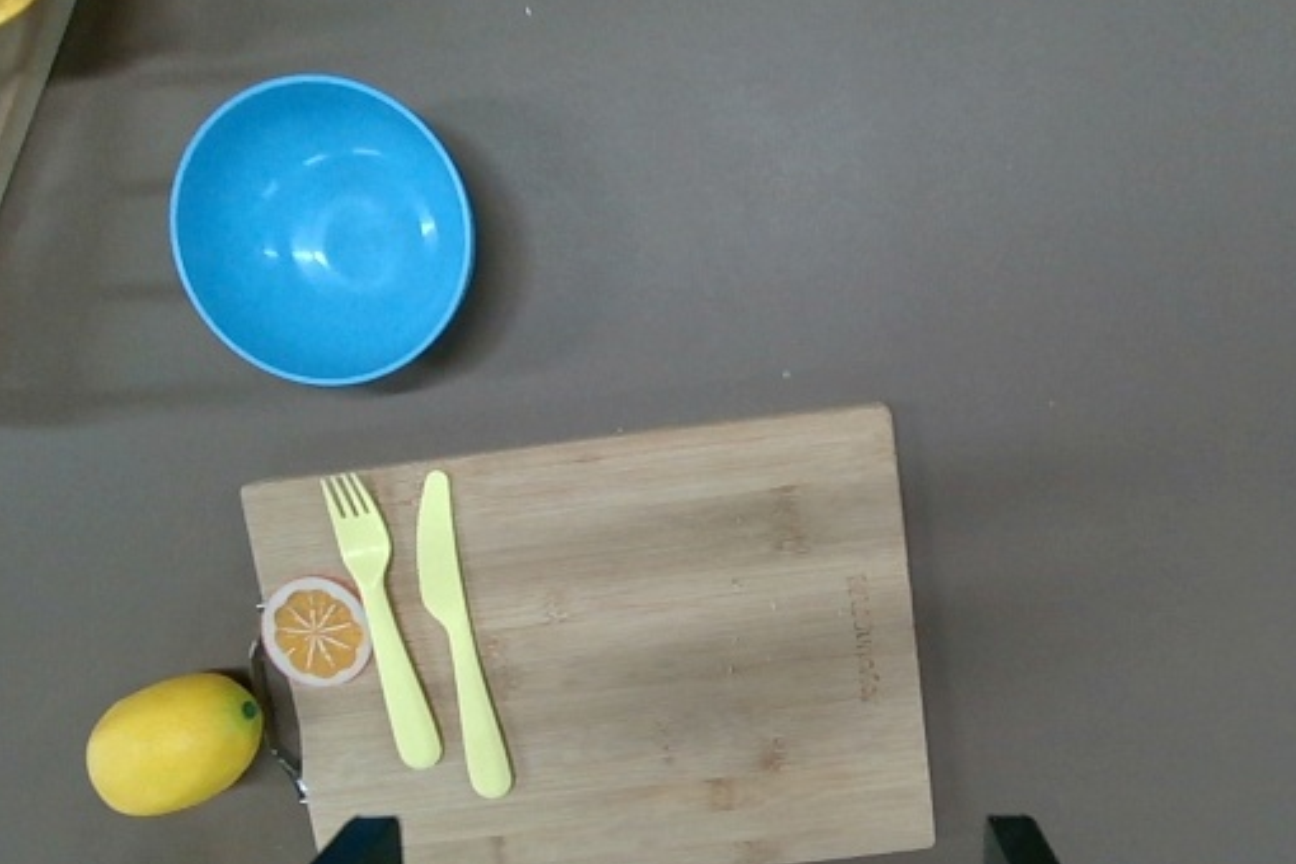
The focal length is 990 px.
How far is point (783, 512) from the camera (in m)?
0.495
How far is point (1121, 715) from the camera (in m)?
0.523
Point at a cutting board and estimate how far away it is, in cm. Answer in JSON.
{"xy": [689, 600], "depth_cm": 50.3}
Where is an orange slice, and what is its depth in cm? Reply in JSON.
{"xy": [318, 639], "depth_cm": 50.3}
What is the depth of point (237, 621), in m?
0.519
